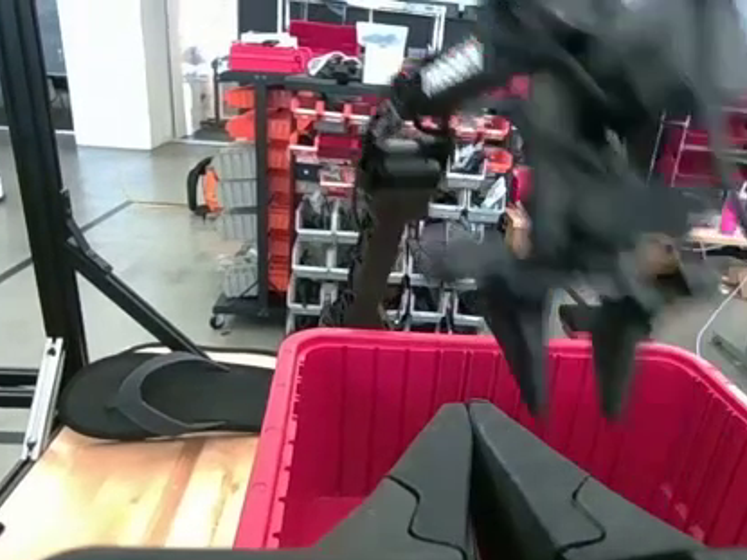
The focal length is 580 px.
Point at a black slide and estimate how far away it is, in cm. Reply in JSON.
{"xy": [143, 395], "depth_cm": 67.8}
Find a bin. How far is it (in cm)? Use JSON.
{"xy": [695, 456], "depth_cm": 57.6}
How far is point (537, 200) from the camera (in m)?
0.34
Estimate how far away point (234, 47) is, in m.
2.32
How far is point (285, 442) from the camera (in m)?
0.42
